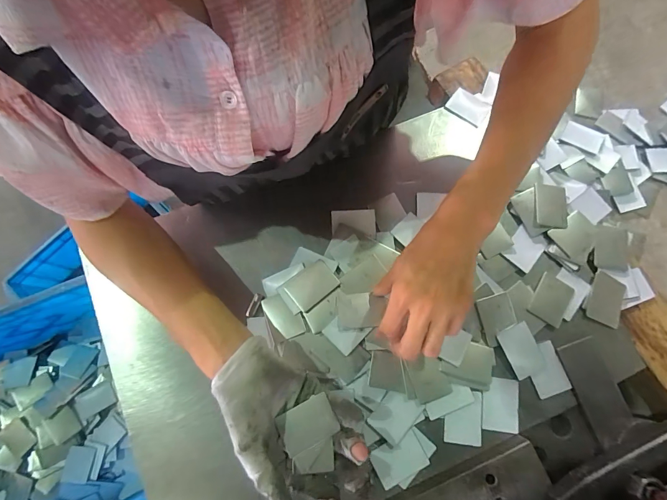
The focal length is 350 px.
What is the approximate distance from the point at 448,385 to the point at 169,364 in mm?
283

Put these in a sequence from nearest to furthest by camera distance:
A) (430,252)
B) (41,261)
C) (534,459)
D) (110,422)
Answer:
(430,252)
(534,459)
(110,422)
(41,261)

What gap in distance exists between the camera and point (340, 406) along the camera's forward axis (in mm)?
297

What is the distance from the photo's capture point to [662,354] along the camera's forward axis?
356 mm

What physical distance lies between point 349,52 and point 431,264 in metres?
0.162

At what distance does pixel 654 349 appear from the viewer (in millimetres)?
358

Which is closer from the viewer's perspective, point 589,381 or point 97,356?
point 589,381

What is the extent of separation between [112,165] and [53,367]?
474 millimetres

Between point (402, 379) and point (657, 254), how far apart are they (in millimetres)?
360

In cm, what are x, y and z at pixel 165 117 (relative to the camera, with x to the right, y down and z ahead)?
(-10.1, -8.0, 21.0)

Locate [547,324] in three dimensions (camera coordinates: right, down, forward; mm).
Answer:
(218, 76, 354)

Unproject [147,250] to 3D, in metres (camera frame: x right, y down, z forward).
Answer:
(-0.161, 0.001, 0.301)

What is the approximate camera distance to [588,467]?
0.975 feet

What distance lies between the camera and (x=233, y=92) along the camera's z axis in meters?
0.210

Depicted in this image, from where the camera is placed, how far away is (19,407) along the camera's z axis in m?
0.521

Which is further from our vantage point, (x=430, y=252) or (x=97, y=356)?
(x=97, y=356)

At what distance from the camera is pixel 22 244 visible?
4.067 feet

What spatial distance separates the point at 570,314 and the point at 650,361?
0.092 metres

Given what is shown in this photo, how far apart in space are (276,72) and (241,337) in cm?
20.7

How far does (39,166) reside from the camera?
23.7 cm

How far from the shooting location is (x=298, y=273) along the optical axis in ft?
1.206

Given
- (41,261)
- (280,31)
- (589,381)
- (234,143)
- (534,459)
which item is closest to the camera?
(280,31)

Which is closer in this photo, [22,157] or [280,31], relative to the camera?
[280,31]
